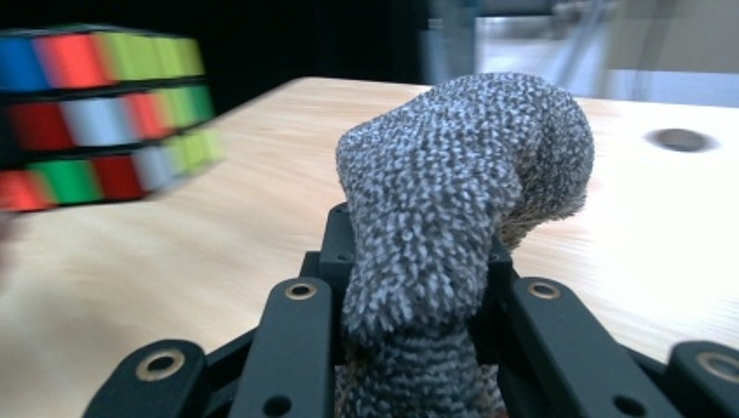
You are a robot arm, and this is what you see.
Estimate depth: the cube at x=94, y=114. In cm, please.
11.9 centimetres
Compare the cloth at x=454, y=209 with the point at x=630, y=96: which one is closer to the camera?
the cloth at x=454, y=209
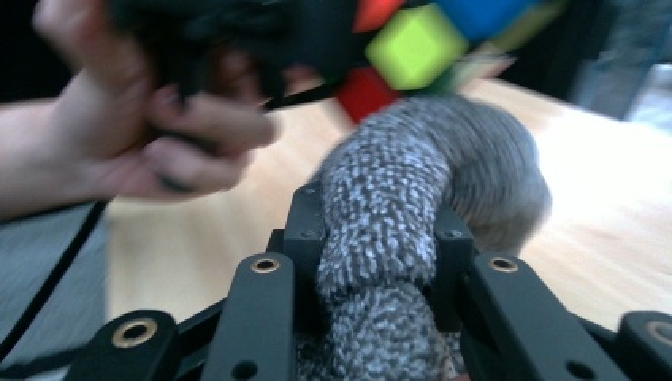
Estimate depth: the point at x=294, y=34. In cm, please.
8.7 centimetres
Compare the point at x=157, y=316 with the point at x=103, y=100: which one is closer to the camera?
the point at x=157, y=316
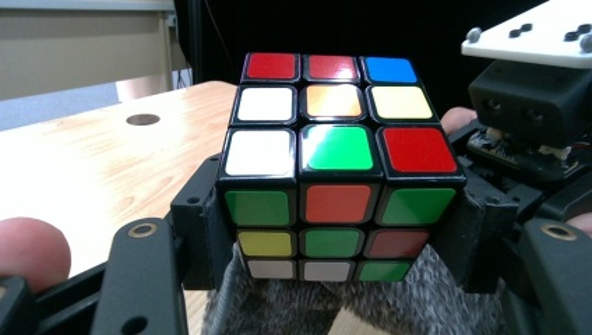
Estimate depth: the cube at x=338, y=164. In cm, please.
7.6 centimetres
Compare the point at x=476, y=304 with the point at x=140, y=136: which one is closer to the camera?
the point at x=476, y=304
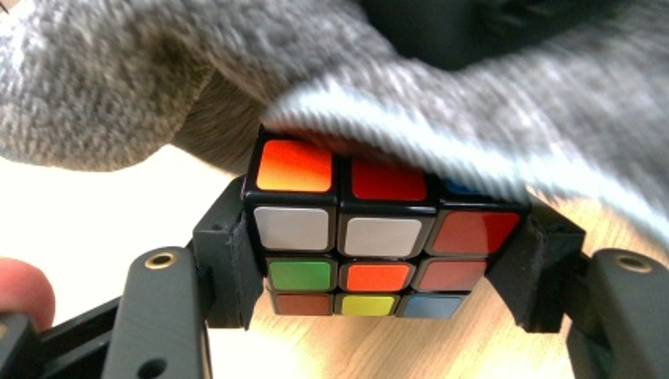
Estimate depth: the point at x=477, y=297. In cm, please.
15.3 centimetres
